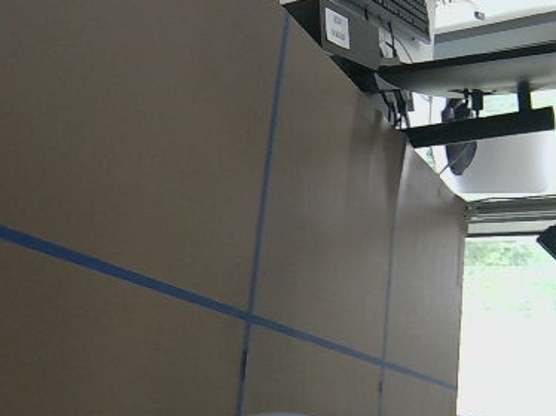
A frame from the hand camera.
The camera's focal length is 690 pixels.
Between the spot at pixel x=405, y=20 and the spot at pixel x=222, y=320, the more distant from the lens is the spot at pixel x=405, y=20.
From the lens, the spot at pixel x=382, y=36 is about 138 centimetres away.
The spot at pixel x=388, y=338 is at a depth of 114 centimetres.
The depth of the spot at pixel x=168, y=94 is 70 centimetres.
